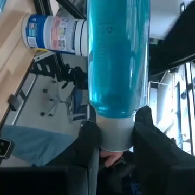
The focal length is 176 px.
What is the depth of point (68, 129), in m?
3.088
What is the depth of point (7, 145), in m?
0.454
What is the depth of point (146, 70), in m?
0.091
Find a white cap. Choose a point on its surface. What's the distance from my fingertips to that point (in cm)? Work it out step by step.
Where the fingertips would meet: pixel (116, 129), depth ~ 11.0 cm
White cap: pixel (115, 132), depth ~ 9.4 cm
Forward = object depth - fingertip depth = 9.4 - 11.0 = -1.6 cm
Right of the fingertips ~ -0.2 cm
Down from the fingertips ~ -0.1 cm
Straight-line distance = sqrt(forward**2 + right**2 + down**2) = sqrt((-1.6)**2 + (-0.2)**2 + (-0.1)**2) = 1.6 cm
